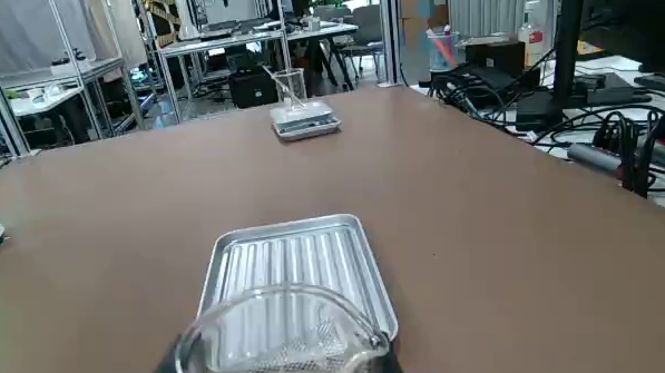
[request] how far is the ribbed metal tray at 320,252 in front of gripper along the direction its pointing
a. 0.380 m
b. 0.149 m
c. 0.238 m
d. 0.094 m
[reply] a
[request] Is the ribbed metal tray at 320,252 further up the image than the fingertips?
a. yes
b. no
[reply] a
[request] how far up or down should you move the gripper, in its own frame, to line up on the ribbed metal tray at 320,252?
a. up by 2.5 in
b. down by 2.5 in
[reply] b
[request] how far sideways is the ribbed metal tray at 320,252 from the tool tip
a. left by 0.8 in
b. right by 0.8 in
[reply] b
